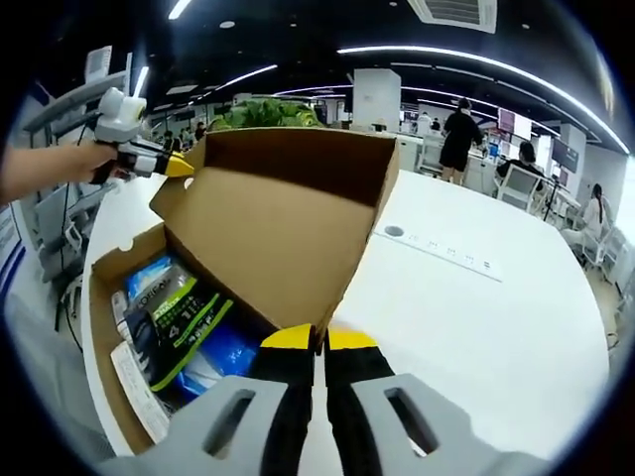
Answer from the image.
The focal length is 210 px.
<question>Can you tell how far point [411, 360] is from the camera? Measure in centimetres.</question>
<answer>I'd say 18.3 centimetres.</answer>
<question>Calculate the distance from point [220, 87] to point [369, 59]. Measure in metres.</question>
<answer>About 4.375 metres apart.</answer>
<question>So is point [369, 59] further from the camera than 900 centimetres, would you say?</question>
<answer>Nope.</answer>
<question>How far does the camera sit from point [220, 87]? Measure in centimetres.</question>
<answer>Maybe 472.2 centimetres.</answer>
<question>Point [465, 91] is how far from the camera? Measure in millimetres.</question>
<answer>About 3641 millimetres.</answer>
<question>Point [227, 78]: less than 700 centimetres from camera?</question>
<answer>Yep.</answer>
